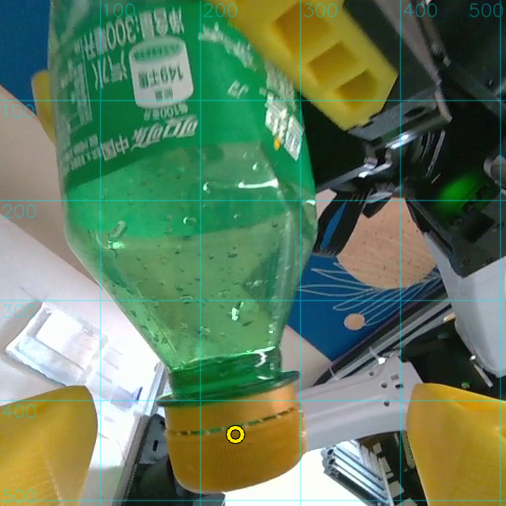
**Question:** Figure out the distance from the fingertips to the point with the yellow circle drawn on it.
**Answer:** 0.6 in

